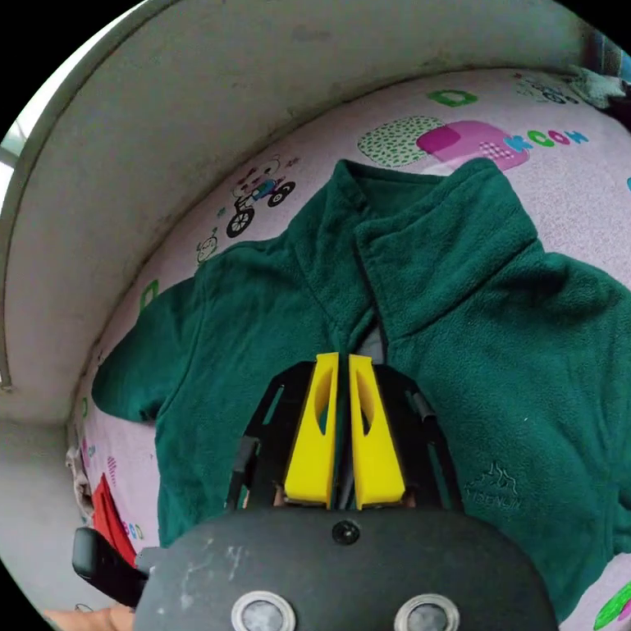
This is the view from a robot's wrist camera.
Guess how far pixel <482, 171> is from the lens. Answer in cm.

14.4 centimetres or so.

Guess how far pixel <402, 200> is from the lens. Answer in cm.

20.6 centimetres or so.

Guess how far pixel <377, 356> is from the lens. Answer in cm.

17.7 centimetres or so.

